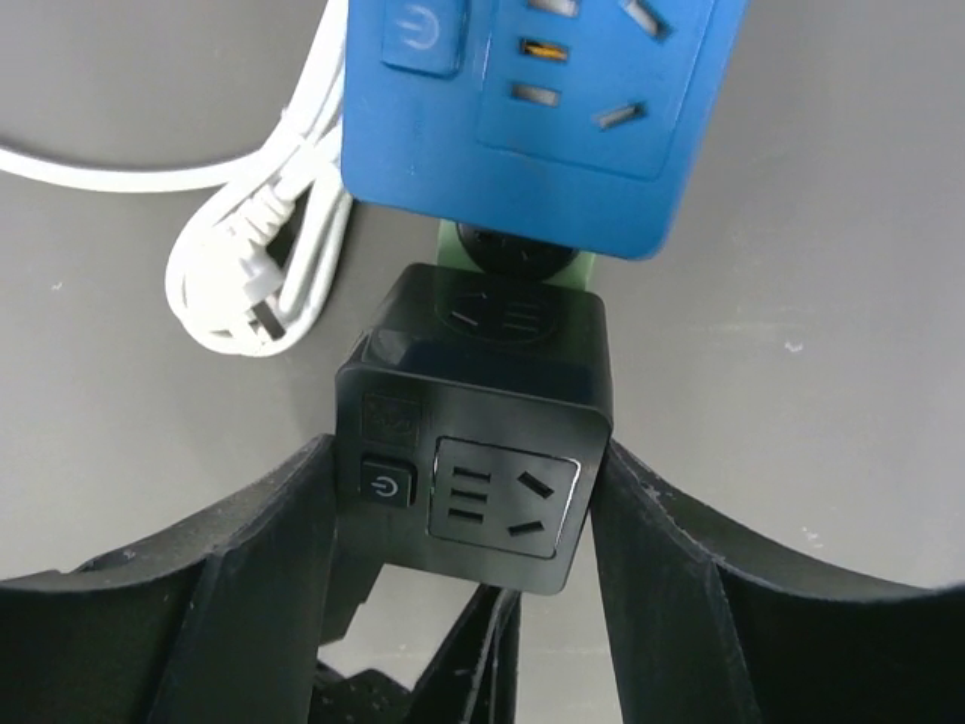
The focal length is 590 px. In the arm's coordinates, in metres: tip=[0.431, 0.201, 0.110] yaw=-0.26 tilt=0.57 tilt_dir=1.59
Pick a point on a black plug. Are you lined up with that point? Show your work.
Black plug: pixel (474, 429)
Going straight down, the gripper lands at: (467, 447)
Error right in the picture ≈ 0.006 m
Error up in the picture ≈ 0.017 m
Picture right, in the arm's axes = (cos(yaw), sin(yaw)) = (cos(-0.26), sin(-0.26)) = (0.966, -0.257)
Picture up, in the arm's axes = (-sin(yaw), cos(yaw)) = (0.257, 0.966)
Move = error right × picture right + error up × picture up = 0.006 × (0.966, -0.257) + 0.017 × (0.257, 0.966) = (0.010, 0.015) m
Goal = tip + move = (0.431, 0.201) + (0.010, 0.015) = (0.441, 0.216) m
Length of the move = √(0.010² + 0.015²) = 0.018 m
Lined up (within 0.02 m)? 0.018 < 0.02, so yes
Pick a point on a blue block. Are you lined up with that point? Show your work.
Blue block: pixel (517, 116)
Going straight down, the gripper lands at: (467, 447)
Error right in the picture ≈ 0.013 m
Error up in the picture ≈ 0.075 m
Picture right, in the arm's axes = (cos(yaw), sin(yaw)) = (cos(-0.26), sin(-0.26)) = (0.966, -0.257)
Picture up, in the arm's axes = (-sin(yaw), cos(yaw)) = (0.257, 0.966)
Move = error right × picture right + error up × picture up = 0.013 × (0.966, -0.257) + 0.075 × (0.257, 0.966) = (0.032, 0.069) m
Goal = tip + move = (0.431, 0.201) + (0.032, 0.069) = (0.463, 0.270) m
Length of the move = √(0.032² + 0.069²) = 0.076 m
Lined up (within 0.02 m)? 0.076 ≥ 0.02, so no
